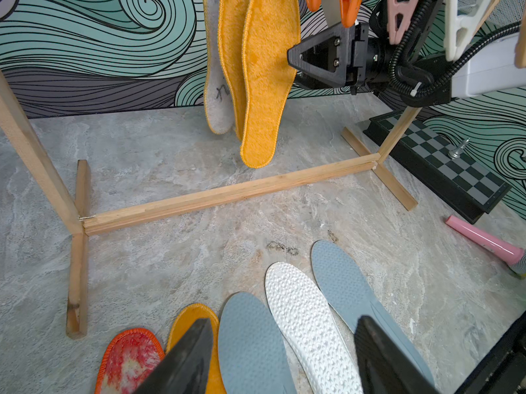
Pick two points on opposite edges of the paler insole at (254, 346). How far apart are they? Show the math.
Physical size ~ 8.3 cm
Endpoints: (218, 356), (282, 339)
Size in pixels = sqrt((282 - 218)**2 + (356 - 339)**2) = 66 px
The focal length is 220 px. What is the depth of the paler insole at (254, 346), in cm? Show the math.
Distance = focal length * physical size / size in pixels = 220 * 8.3 / 66 = 27.7 cm
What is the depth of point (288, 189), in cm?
46.4
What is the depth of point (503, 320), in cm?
38.4
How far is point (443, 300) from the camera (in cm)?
38.3
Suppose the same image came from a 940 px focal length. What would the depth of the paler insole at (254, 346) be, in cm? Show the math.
Distance = focal length * physical size / size in pixels = 940 * 8.3 / 66 = 118.2 cm
